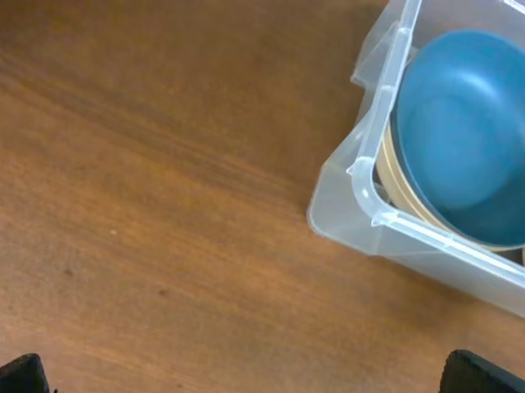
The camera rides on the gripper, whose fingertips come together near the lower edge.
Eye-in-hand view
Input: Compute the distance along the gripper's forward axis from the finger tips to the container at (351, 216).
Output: Approximately 218 mm
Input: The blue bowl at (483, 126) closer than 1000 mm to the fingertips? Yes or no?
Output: Yes
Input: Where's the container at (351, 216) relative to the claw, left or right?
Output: Right
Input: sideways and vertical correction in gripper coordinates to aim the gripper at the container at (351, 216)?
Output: 79 mm right, then 59 mm down
